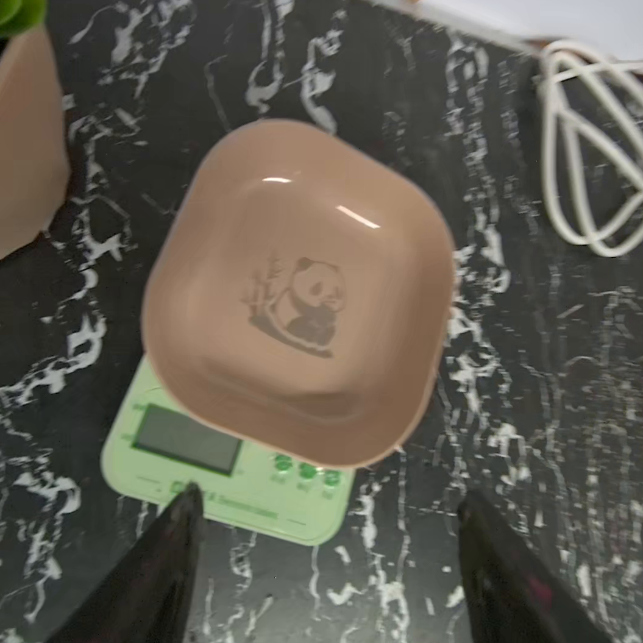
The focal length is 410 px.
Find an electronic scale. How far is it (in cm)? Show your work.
Pixel: (266, 493)
Edge pixels: (116, 416), (333, 534)
Size in the image = √((333 - 116)² + (534 - 416)²) = 247 px
Real size ≈ 13.0 cm
Depth = focal length · real size / size in the image = 410 · 13.0 / 247 = 21.6 cm
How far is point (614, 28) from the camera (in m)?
0.395
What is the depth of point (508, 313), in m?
0.322
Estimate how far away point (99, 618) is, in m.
0.055
